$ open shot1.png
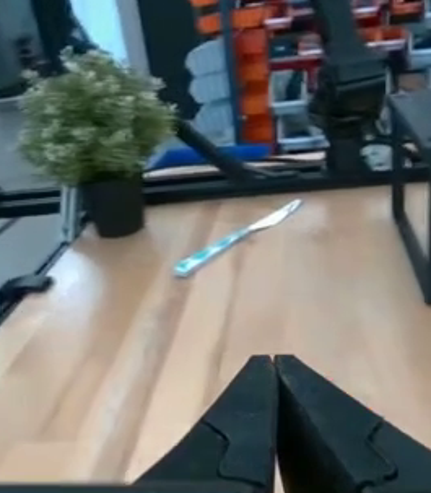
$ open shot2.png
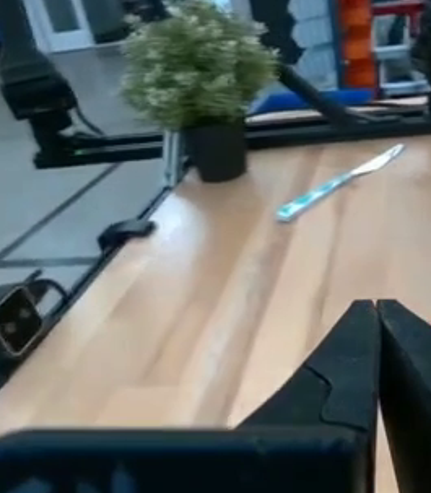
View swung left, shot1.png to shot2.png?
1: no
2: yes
2

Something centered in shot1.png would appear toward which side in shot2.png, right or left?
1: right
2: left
1

